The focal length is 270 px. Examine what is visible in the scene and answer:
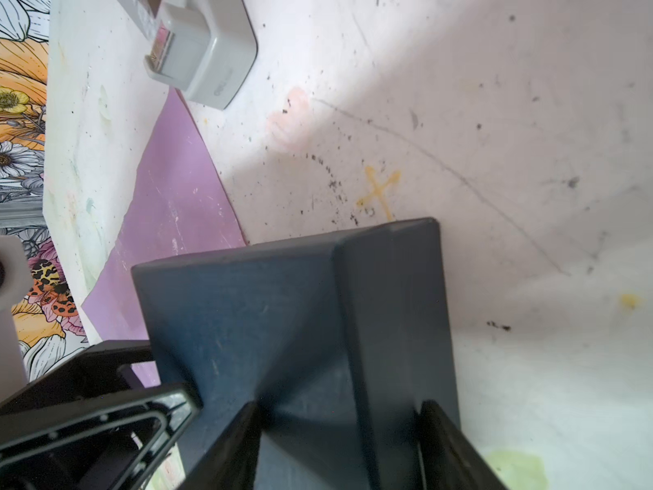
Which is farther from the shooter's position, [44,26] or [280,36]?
[44,26]

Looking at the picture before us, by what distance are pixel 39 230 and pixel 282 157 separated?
0.940m

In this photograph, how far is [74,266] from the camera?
2.016 ft

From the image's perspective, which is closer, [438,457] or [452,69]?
[438,457]

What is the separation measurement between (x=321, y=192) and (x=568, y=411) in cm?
13.9

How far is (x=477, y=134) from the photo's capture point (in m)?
0.101

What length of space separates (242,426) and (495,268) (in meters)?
0.103

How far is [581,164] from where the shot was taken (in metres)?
0.084

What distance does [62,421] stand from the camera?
4.19 inches

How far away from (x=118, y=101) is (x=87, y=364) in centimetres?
25.8

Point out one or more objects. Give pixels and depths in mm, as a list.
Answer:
- box [253,317]: 86 mm

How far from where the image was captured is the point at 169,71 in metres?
0.158

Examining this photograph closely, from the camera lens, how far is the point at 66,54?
1.234 ft

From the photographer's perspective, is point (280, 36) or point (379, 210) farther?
point (280, 36)

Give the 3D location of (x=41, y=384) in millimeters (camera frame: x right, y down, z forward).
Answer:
(-142, 65, 140)

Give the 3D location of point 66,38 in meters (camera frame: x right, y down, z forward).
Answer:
(-0.311, -0.232, 0.362)

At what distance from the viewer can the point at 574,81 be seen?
83 millimetres

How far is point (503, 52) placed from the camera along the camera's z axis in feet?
0.306
